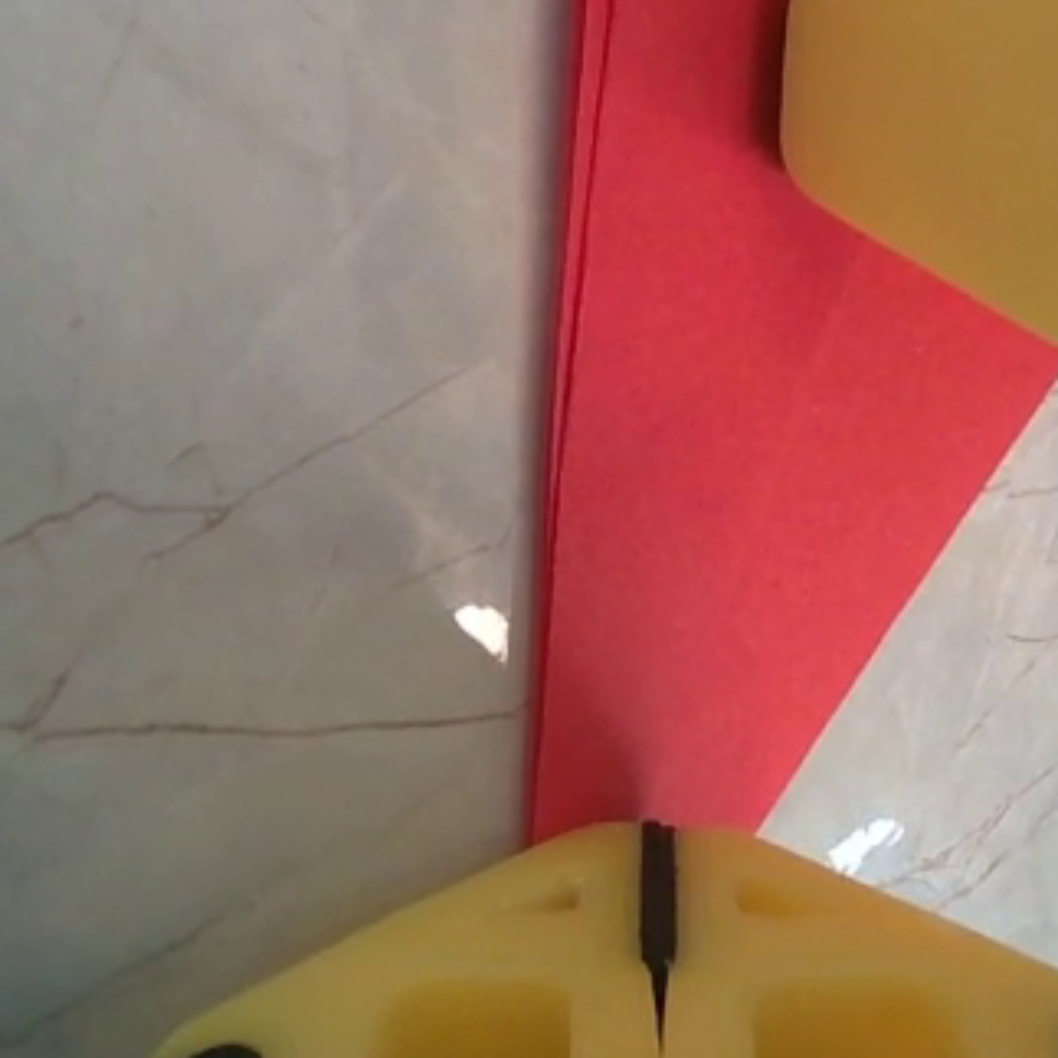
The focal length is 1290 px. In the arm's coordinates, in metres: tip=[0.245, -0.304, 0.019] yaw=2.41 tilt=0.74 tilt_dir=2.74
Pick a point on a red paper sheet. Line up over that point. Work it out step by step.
Red paper sheet: pixel (787, 411)
Going straight down, the gripper lands at: (623, 878)
Gap right in the image: about 0.013 m
Gap up in the image: about 0.035 m
Image right, in the arm's axes = (cos(yaw), sin(yaw)) = (cos(2.41), sin(2.41)) = (-0.744, 0.668)
Image up, in the arm's axes = (-sin(yaw), cos(yaw)) = (-0.668, -0.744)
Move = gap right * image right + gap up * image up = 0.013 * (-0.744, 0.668) + 0.035 * (-0.668, -0.744) = (-0.033, -0.017) m
Target = tip + move = (0.245, -0.304) + (-0.033, -0.017) = (0.212, -0.321) m
Length of the move = sqrt((-0.033)^2 + (-0.017)^2) = 0.037 m
Lined up before the move (within 0.02 m)? 0.037 >= 0.02, so no
